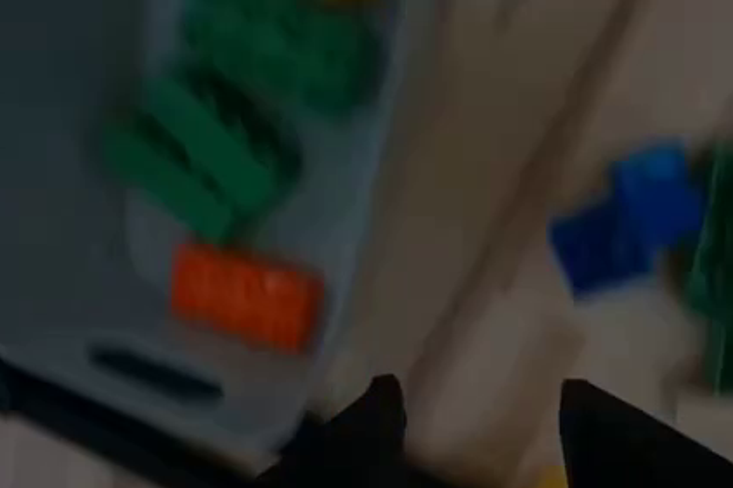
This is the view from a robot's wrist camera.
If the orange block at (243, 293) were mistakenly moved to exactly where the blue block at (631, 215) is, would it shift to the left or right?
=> right
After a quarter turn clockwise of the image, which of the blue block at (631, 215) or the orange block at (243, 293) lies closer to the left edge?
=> the orange block
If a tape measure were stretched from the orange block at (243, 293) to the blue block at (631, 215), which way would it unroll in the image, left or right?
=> right
